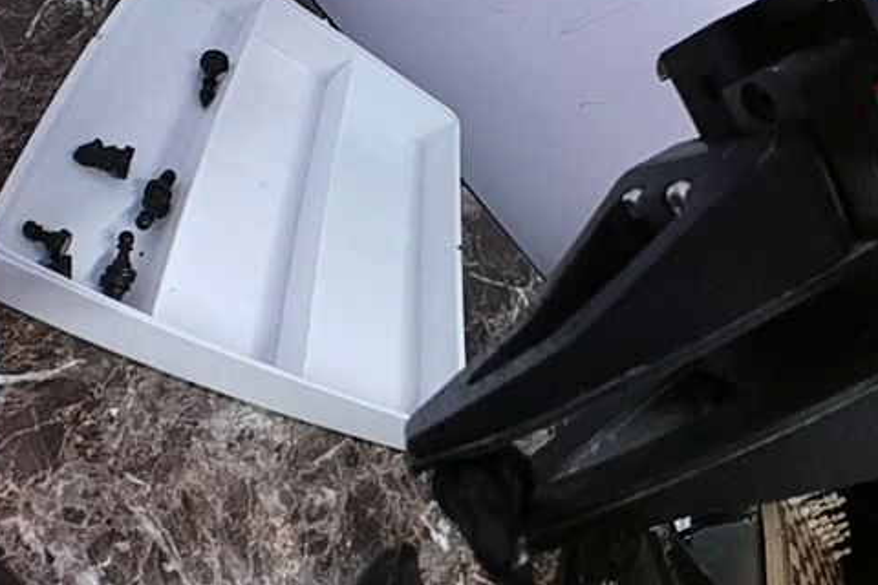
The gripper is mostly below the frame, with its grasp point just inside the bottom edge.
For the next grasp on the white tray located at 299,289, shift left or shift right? Going by the photo, left.
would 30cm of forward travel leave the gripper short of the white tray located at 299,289 no
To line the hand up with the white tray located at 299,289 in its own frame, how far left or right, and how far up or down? It's 12.3cm left and 7.3cm down.
